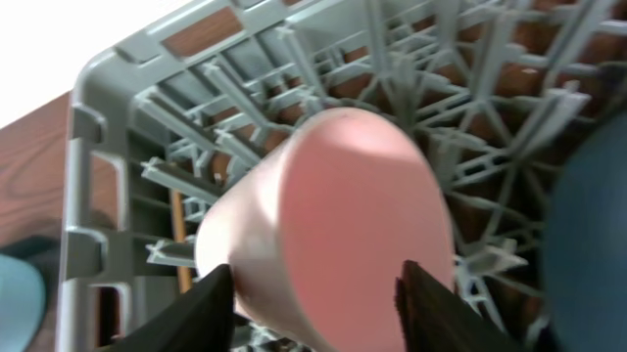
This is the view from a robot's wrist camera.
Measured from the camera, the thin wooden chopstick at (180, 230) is 258 mm away.
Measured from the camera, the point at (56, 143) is 380 mm away.
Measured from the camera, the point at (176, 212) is 264 mm away.
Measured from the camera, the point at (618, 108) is 195 mm away.
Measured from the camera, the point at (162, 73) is 273 mm away.
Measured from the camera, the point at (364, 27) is 271 mm away.
